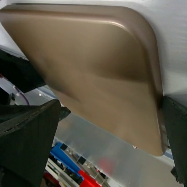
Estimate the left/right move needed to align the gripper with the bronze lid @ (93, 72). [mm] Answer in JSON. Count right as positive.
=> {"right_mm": -14}
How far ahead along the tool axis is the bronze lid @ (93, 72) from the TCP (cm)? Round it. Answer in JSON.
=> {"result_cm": 2}
